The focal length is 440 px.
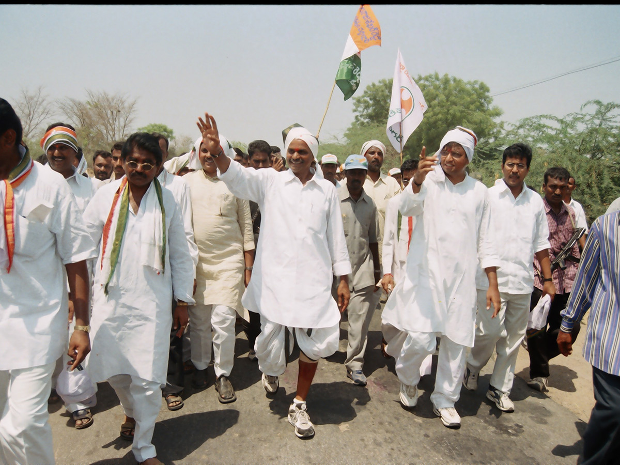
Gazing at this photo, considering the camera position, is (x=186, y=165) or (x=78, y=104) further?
(x=78, y=104)

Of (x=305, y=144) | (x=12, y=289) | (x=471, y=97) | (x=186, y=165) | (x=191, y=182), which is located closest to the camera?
(x=12, y=289)

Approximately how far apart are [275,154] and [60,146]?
3.60m

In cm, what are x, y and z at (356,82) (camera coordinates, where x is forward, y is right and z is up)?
(521, 55, 179)

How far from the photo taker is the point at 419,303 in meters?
3.84

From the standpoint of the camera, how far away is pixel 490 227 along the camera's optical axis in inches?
157

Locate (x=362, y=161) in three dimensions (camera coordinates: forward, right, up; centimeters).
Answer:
(470, 57, 76)

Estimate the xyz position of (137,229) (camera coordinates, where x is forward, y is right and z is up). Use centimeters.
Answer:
(298, -118, 2)

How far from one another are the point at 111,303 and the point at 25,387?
75cm

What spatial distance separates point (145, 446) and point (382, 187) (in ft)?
14.7

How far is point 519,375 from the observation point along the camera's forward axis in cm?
496

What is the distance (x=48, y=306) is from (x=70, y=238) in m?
0.39

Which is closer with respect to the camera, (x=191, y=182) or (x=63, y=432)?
(x=63, y=432)

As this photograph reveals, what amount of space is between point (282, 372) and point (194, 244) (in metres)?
1.43

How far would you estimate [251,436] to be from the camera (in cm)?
339

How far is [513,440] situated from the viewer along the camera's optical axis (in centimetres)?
355

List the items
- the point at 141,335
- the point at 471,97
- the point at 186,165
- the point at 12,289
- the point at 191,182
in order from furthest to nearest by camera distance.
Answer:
1. the point at 471,97
2. the point at 186,165
3. the point at 191,182
4. the point at 141,335
5. the point at 12,289

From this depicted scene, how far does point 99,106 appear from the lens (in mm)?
30984

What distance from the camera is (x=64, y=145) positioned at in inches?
158

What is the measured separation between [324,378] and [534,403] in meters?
2.06

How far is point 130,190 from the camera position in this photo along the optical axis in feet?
9.97

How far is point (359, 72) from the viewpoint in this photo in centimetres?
522

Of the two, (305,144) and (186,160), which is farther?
(186,160)
